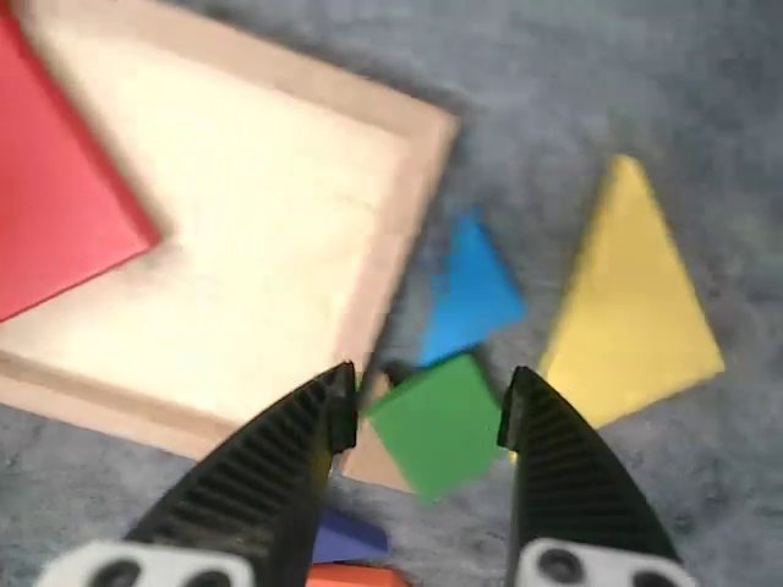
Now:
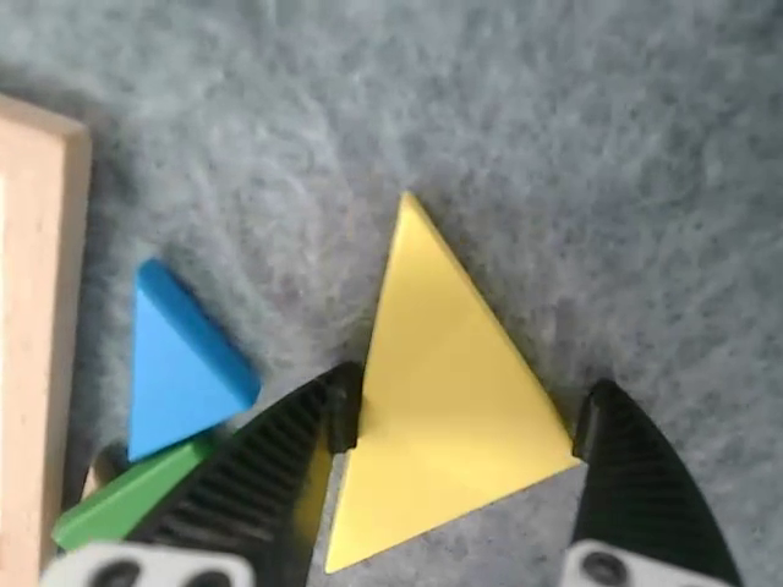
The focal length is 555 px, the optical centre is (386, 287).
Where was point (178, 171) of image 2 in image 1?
[497, 145]
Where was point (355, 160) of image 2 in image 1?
[612, 135]
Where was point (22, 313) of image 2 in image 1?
[386, 240]
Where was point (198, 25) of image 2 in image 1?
[529, 54]
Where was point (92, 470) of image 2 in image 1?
[384, 373]
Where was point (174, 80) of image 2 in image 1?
[508, 87]
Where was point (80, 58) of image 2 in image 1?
[452, 74]
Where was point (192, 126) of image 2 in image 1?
[513, 116]
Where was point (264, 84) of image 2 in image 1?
[563, 89]
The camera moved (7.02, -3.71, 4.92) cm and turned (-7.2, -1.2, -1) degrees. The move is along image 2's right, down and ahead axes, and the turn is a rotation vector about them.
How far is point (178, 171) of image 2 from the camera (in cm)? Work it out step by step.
Match in image 1: (497, 145)
Lens distortion: small
With the camera's turn undone = (497, 145) rotated by (7.2, 1.2, 1) degrees = (517, 69)
Shift in x = 517 - 178 = 339 px
Pixels from centre = 517 - 386 = 131 px
Depth = (focal length · move right - pixels from centre · move ahead) / shift = (555 · 7.02 - 131 · 4.92) / 339 = (3896.1 - 644.52) / 339 = 3251.58 / 339 = 9.6 cm
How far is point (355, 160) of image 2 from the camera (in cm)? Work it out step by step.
Match in image 1: (612, 135)
Lens distortion: small
With the camera's turn undone = (612, 135) rotated by (7.2, 1.2, 1) degrees = (639, 60)
Shift in x = 639 - 355 = 284 px
Pixels from centre = 639 - 386 = 253 px
Depth = (focal length · move right - pixels from centre · move ahead) / shift = (555 · 7.02 - 253 · 4.92) / 284 = (3896.1 - 1244.76) / 284 = 2651.34 / 284 = 9.3 cm
